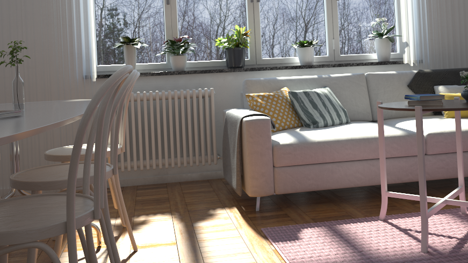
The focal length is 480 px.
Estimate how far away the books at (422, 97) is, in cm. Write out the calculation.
Edges: (404, 97), (444, 96)
Physical size ≈ 21.2 cm
Apparent size = √((444 − 404)² + (97 − 96)²) = 40 px
Depth = focal length × physical size / apparent size = 480 × 21.2 / 40 = 254.4 cm
